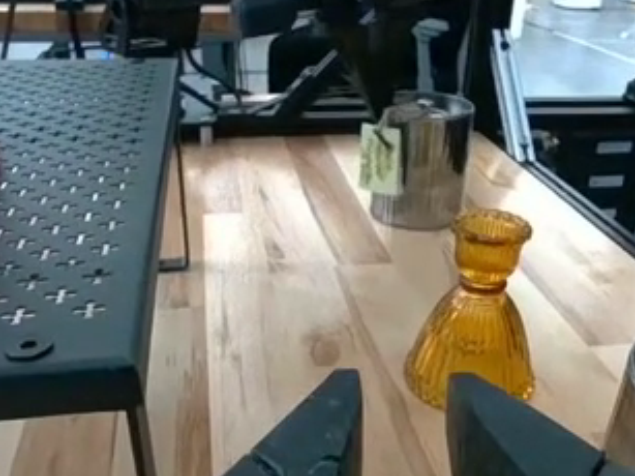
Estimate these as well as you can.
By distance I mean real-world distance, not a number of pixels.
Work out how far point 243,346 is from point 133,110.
0.143 m

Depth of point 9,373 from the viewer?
0.140 m

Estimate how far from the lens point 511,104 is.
0.708 m

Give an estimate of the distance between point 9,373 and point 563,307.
0.366 m

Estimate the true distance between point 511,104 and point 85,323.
0.629 m

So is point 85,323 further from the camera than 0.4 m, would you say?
No

